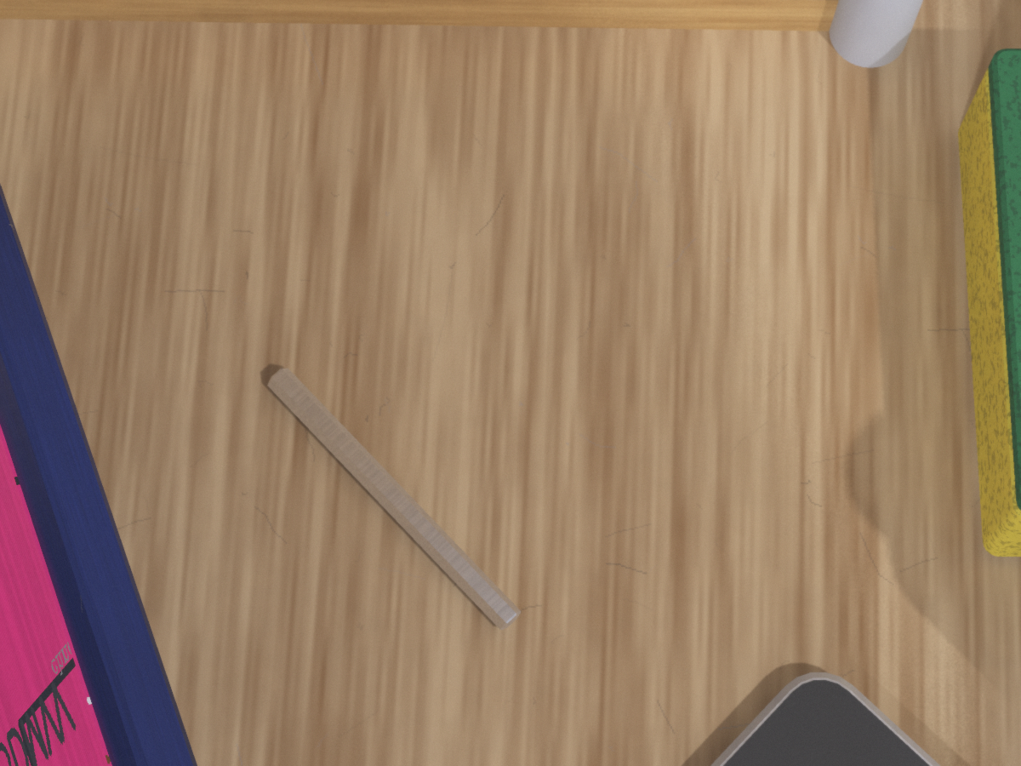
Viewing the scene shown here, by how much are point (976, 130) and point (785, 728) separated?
14.1cm

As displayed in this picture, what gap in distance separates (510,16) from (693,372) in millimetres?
96

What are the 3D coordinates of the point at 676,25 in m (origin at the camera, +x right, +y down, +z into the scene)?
(0.039, -0.084, 0.568)

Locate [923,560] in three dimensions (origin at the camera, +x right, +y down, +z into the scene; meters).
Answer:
(0.091, 0.039, 0.531)

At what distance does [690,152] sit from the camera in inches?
22.05

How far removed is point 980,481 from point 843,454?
0.03m

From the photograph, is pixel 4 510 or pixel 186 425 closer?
pixel 4 510

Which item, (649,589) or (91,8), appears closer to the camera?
(649,589)

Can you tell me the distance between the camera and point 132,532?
529 mm

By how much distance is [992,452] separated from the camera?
521mm

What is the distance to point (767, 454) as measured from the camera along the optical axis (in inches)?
21.16

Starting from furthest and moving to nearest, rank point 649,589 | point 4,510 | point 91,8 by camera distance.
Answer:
point 91,8 → point 649,589 → point 4,510

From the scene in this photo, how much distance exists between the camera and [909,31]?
21.93 inches

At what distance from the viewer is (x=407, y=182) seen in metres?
0.56

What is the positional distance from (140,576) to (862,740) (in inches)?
6.28

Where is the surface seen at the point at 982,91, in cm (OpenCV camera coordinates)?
(10.5, -6.5, 53.4)

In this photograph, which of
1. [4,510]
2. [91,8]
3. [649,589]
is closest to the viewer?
[4,510]

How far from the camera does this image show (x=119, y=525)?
1.738 feet

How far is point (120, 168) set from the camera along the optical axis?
55.6 cm

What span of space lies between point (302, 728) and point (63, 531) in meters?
0.20

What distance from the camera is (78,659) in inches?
12.74

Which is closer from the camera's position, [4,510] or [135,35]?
[4,510]

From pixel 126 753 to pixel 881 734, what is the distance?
0.772ft
